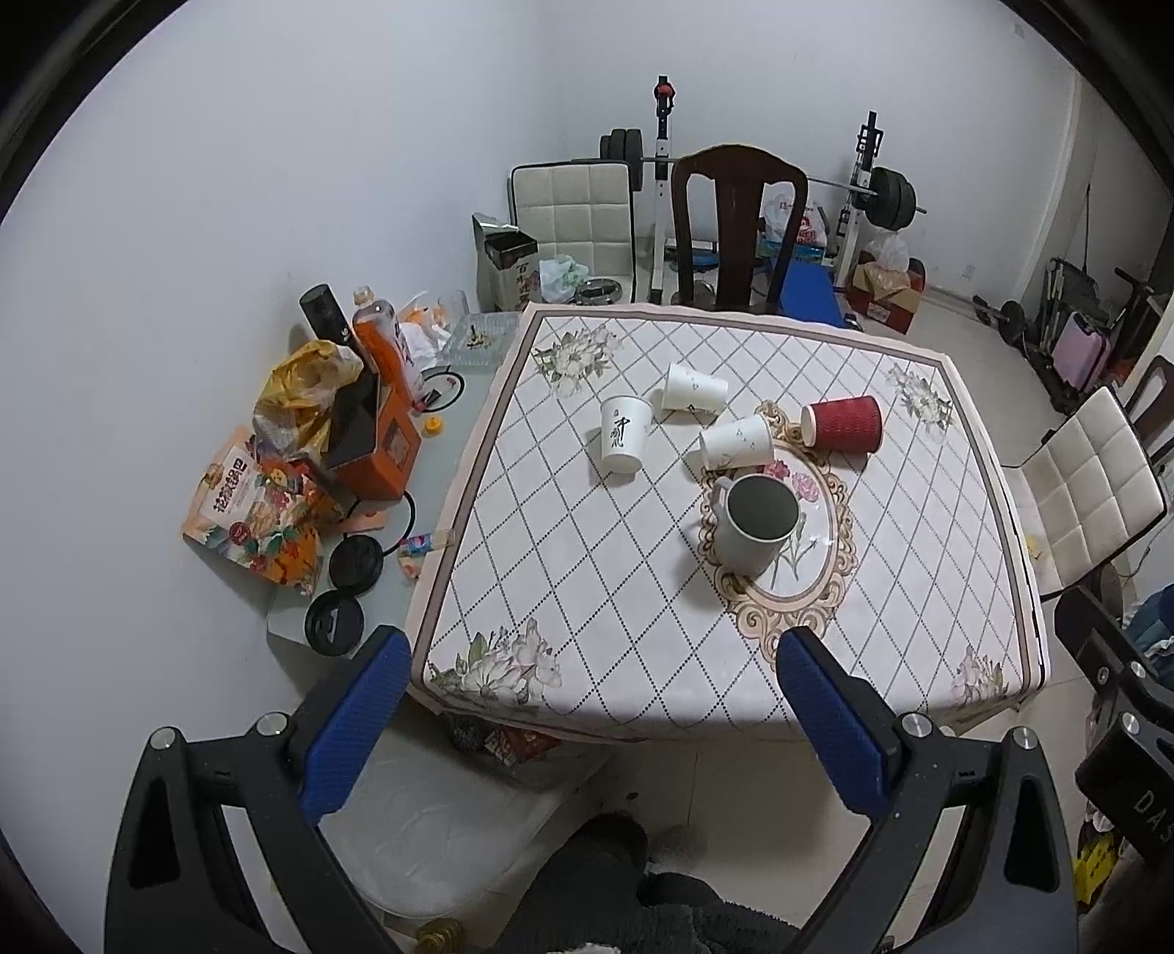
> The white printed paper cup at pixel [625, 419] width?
It measures about 2.3in.
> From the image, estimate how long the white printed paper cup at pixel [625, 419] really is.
I'd say 4.0in.
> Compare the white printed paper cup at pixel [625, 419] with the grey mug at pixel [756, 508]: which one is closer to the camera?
That would be the grey mug.
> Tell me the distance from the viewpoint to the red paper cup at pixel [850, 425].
Maybe 21.1in.
